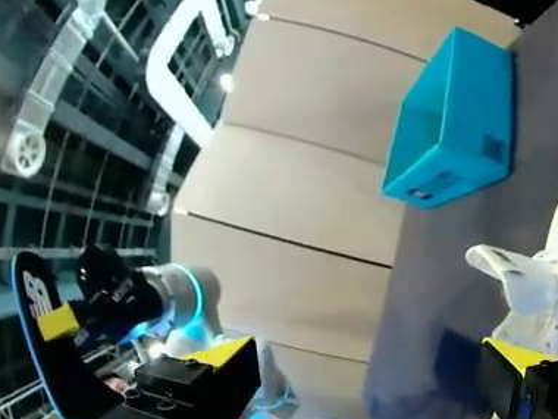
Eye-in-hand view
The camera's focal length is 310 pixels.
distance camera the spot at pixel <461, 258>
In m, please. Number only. 0.51
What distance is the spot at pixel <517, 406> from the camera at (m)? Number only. 0.06
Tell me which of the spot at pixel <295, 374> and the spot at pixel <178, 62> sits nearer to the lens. spot at pixel <295, 374>
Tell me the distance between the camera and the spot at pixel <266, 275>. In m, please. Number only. 1.81
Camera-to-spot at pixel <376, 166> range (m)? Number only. 1.99
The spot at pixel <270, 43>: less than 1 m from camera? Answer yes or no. No
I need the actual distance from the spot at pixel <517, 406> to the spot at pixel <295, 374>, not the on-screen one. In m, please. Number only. 2.13
